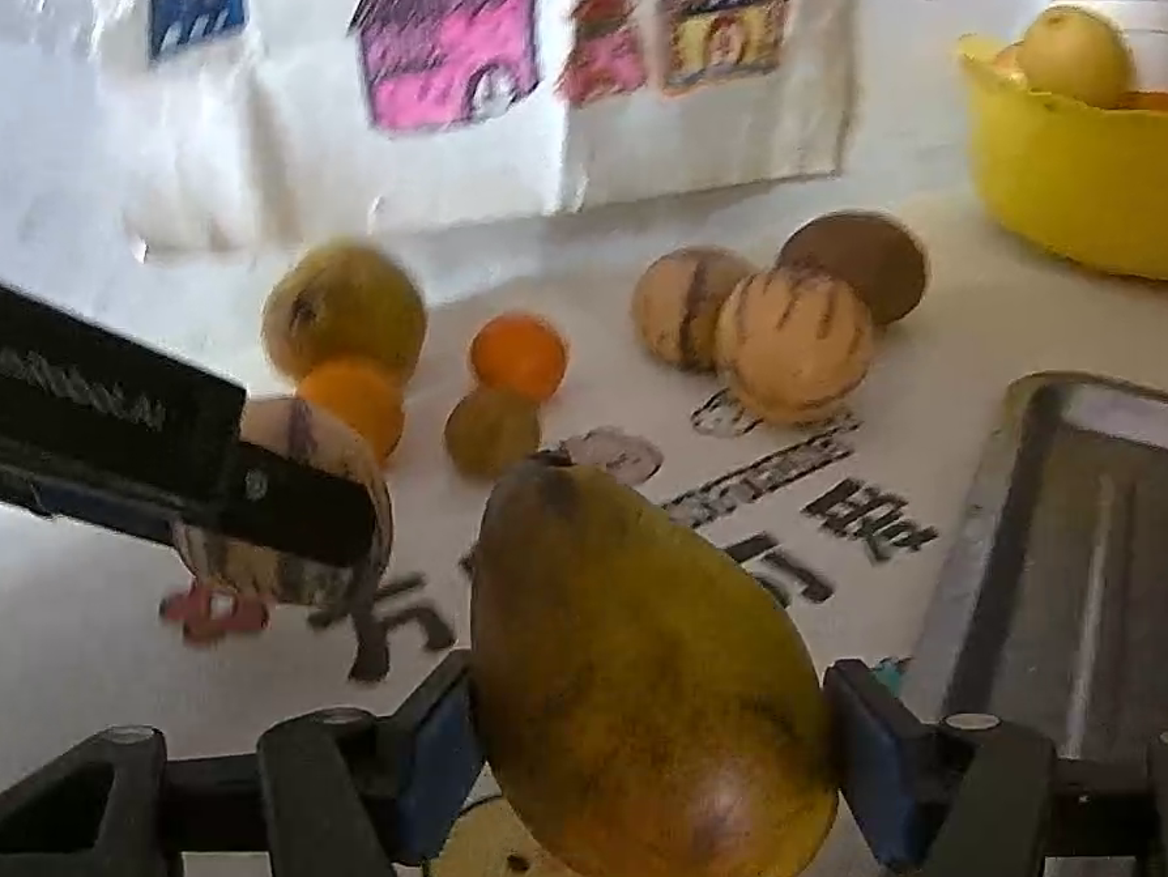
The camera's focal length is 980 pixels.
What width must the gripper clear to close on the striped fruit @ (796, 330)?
about 0.053 m
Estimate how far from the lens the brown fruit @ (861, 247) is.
about 0.387 m
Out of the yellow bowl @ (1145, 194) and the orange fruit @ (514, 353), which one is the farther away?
the yellow bowl
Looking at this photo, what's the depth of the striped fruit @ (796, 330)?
about 0.314 m
